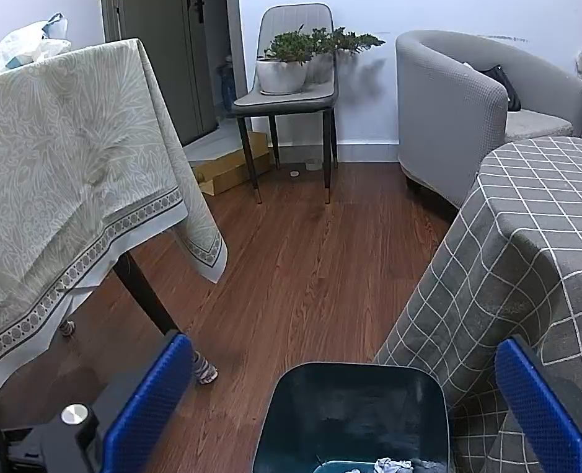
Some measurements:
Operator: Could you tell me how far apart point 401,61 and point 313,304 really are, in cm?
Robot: About 92.1 centimeters
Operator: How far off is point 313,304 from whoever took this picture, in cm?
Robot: About 103.7 centimeters
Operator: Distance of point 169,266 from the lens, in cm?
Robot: About 128.7 centimeters
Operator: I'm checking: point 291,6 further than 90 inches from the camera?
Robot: No
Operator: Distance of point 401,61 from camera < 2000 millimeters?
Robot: Yes
